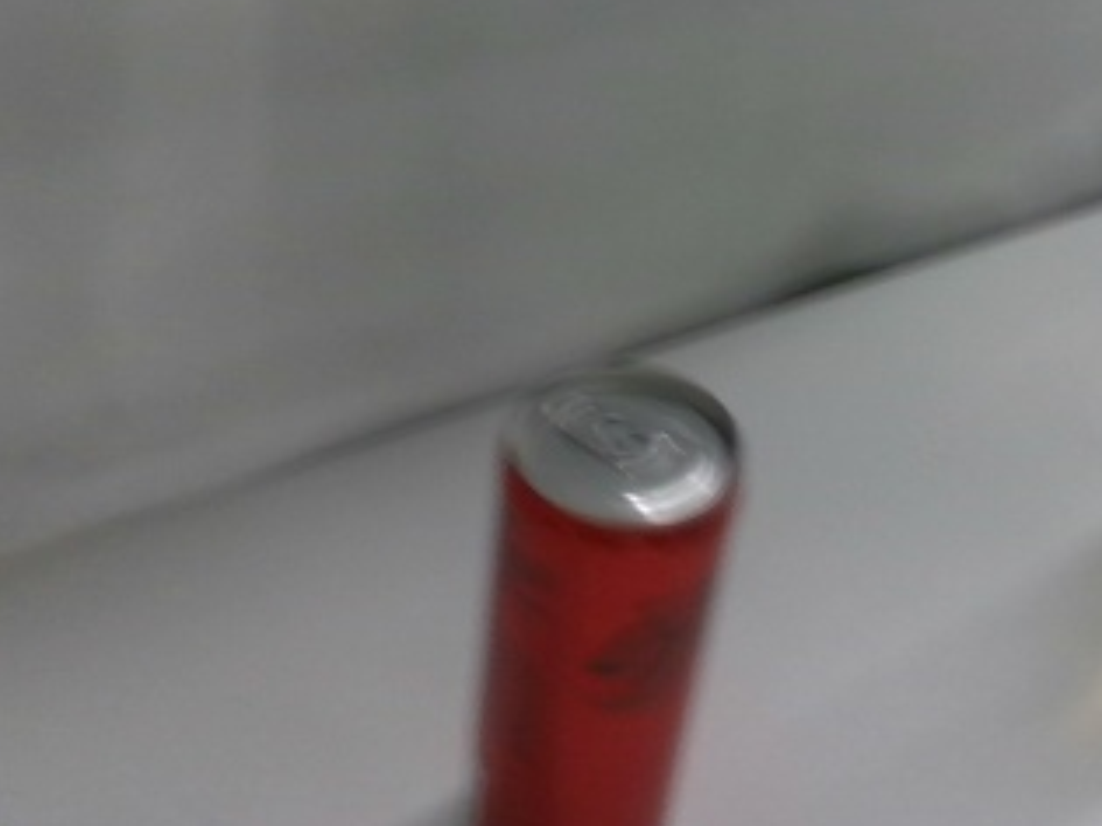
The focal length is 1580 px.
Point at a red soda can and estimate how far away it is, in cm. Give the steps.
Position in the image: (624, 432)
Opposite edges: (493, 602), (703, 618)
Apparent size = √((703 − 493)² + (618 − 602)²) = 211 px
True size ≈ 4.4 cm
Distance from the camera = focal length × true size / apparent size = 1580 × 4.4 / 211 = 32.9 cm
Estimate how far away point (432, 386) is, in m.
0.54
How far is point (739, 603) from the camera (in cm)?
46.8
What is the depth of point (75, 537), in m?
0.47
